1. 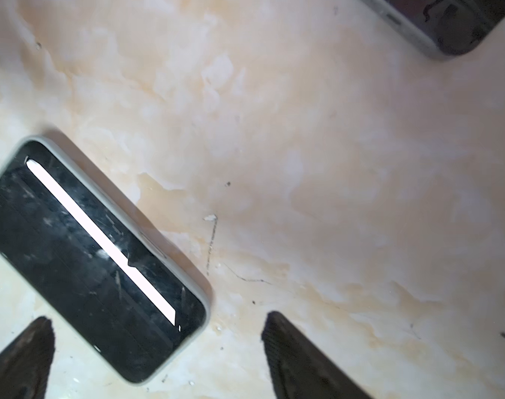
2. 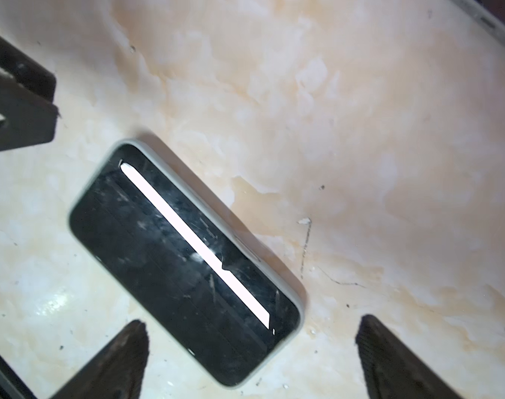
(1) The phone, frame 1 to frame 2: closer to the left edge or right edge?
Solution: Right edge.
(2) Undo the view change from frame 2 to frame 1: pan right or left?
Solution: Left.
